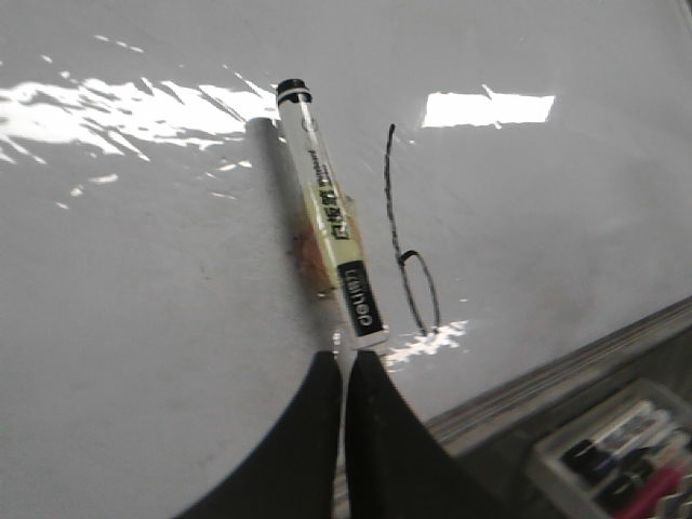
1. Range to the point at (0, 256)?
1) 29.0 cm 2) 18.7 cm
2
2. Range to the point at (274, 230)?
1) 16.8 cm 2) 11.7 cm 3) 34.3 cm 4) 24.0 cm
4
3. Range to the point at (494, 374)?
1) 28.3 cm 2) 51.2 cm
1
